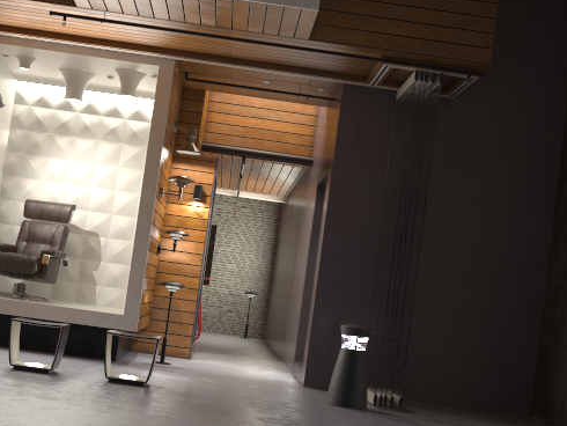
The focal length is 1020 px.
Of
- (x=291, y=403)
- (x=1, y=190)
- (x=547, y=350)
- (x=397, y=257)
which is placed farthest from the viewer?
(x=1, y=190)

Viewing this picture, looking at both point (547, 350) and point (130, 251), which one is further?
point (130, 251)

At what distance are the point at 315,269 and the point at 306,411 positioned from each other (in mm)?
2820

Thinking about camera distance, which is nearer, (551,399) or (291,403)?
(291,403)

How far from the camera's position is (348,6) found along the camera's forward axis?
8892 mm

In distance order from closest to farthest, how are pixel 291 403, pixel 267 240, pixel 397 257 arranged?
1. pixel 291 403
2. pixel 397 257
3. pixel 267 240

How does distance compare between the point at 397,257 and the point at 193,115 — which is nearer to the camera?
the point at 397,257

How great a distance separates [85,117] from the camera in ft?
38.1

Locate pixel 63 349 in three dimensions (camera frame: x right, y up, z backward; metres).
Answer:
(-1.78, -1.10, -8.22)

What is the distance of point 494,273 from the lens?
33.5ft

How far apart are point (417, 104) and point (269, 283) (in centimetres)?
1071

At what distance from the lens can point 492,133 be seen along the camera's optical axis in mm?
10323

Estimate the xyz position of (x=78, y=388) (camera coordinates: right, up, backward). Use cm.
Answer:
(-148, -126, -731)

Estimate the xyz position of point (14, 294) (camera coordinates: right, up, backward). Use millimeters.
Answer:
(-2804, -850, -10603)

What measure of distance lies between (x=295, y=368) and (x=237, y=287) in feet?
27.2

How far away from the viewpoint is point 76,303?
439 inches

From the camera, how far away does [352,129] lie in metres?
10.2

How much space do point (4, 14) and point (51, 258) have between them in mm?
2596

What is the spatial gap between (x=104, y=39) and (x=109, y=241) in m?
2.62

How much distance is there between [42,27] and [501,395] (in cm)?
571

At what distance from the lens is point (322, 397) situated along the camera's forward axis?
30.1 ft

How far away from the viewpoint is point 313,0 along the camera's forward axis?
7.92 meters

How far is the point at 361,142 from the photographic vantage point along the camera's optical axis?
33.6 feet
